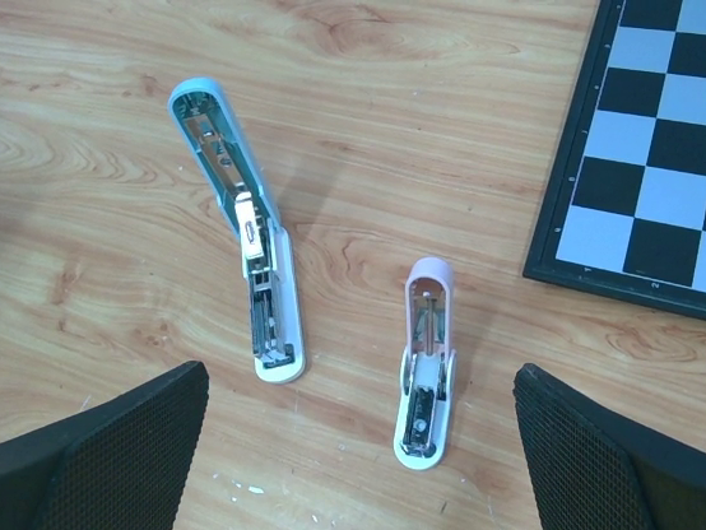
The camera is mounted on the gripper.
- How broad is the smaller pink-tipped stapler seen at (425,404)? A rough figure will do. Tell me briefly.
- Best guess: 3 cm.
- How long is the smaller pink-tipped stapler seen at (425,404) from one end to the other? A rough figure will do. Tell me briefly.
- Around 11 cm long.
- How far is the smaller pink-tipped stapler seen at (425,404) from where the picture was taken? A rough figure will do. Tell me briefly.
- 29 cm from the camera.
